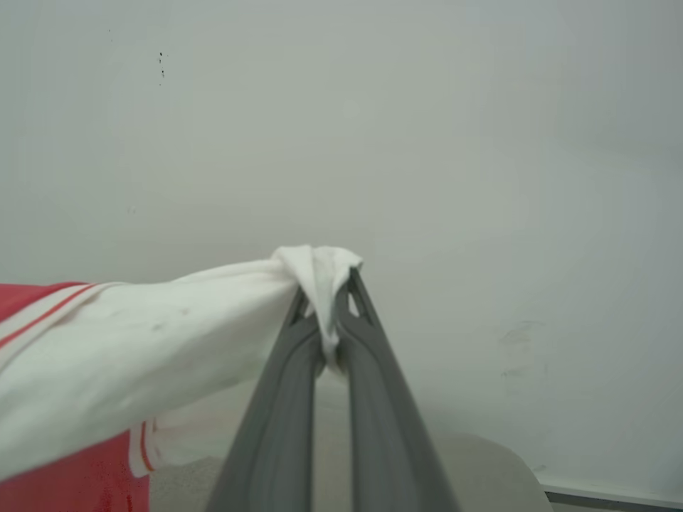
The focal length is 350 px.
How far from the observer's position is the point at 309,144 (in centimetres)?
53.5

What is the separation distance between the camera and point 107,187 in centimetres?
59.0

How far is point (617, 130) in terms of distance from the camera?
19.35 inches

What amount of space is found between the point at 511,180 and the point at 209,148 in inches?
18.74

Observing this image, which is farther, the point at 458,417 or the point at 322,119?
the point at 458,417

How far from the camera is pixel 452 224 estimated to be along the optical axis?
567mm

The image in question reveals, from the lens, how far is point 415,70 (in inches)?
19.03

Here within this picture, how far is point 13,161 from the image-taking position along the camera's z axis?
0.58 m

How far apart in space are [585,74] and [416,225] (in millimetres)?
306

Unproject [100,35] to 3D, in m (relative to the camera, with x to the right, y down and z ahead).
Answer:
(-0.367, -0.337, 0.493)

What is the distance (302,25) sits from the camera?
0.47m

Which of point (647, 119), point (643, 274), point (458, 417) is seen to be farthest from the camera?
point (458, 417)

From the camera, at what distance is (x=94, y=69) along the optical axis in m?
0.51

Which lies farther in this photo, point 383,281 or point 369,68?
point 383,281

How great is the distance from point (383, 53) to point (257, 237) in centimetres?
34.8

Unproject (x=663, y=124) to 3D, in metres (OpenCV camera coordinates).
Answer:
(0.454, -0.185, 0.482)

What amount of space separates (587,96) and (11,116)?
0.92m

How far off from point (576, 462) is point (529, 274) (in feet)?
1.61

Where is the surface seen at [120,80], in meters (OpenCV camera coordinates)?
(-0.348, -0.277, 0.518)

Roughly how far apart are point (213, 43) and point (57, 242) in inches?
19.35

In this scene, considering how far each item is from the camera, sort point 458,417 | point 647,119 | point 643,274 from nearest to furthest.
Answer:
point 647,119 < point 643,274 < point 458,417

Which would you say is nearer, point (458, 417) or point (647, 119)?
point (647, 119)

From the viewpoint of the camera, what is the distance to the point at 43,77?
52.3 centimetres
